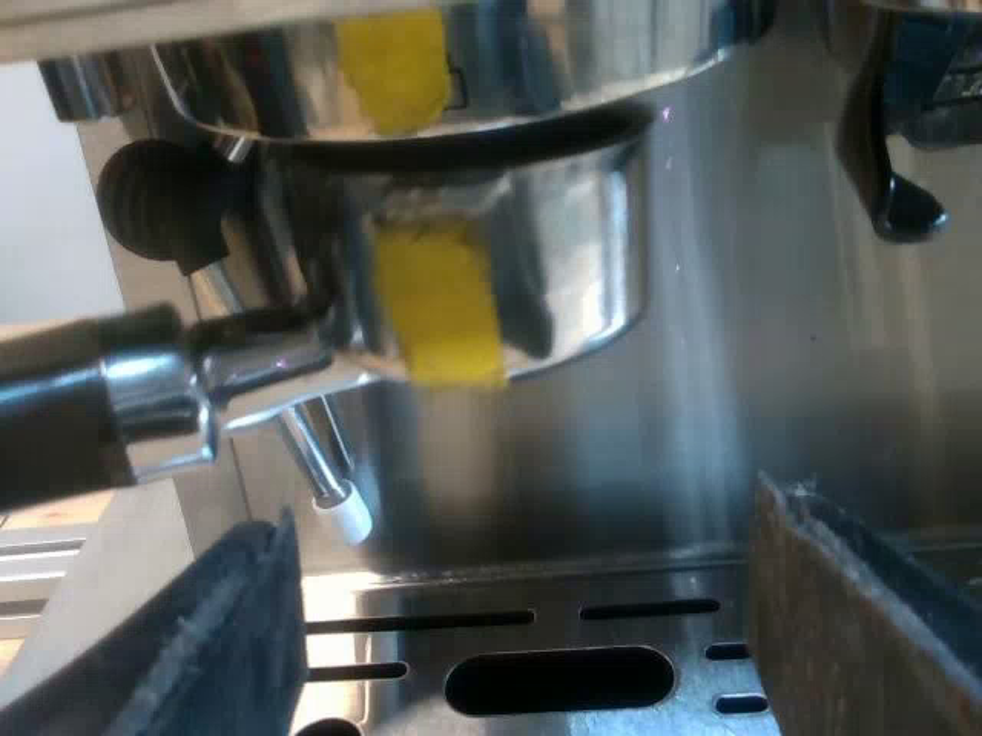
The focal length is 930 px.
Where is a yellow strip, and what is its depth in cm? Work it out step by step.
Pixel: (438, 315)
Opposite edges: (384, 316), (492, 295)
Span in pixels = sqrt((492 - 384)^2 + (316 - 295)^2) = 110 px
Actual span: about 1.8 cm
Distance = focal length * actual span / span in pixels = 930 * 1.8 / 110 = 15.2 cm
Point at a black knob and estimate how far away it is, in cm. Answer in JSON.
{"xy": [154, 200], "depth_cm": 20.3}
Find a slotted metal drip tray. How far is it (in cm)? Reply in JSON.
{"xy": [568, 675], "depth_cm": 23.0}
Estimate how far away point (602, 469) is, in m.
0.25
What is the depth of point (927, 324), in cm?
23.3
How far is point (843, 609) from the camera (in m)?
0.09
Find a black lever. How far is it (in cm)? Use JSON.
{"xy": [890, 184], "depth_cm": 14.2}
